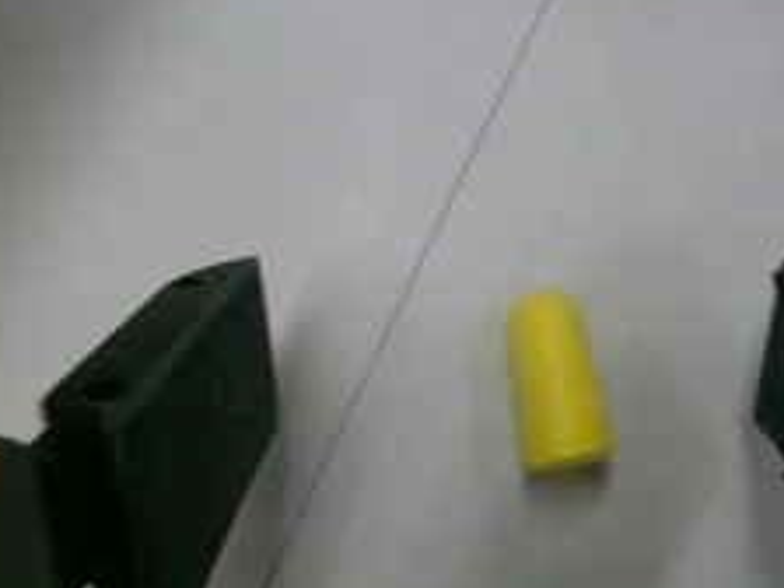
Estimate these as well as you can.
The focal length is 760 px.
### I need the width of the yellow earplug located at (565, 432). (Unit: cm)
1.0 centimetres

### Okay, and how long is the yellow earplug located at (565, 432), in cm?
2.5 centimetres

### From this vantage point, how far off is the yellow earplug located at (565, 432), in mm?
98 millimetres

